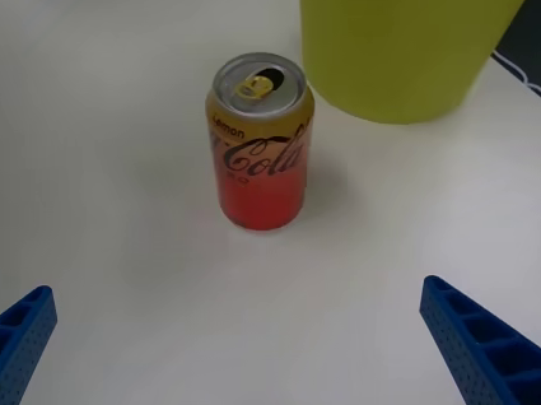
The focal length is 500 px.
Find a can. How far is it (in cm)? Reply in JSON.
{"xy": [260, 140], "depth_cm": 28.3}
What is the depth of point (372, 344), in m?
0.317
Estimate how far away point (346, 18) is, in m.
0.361
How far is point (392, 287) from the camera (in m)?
0.340
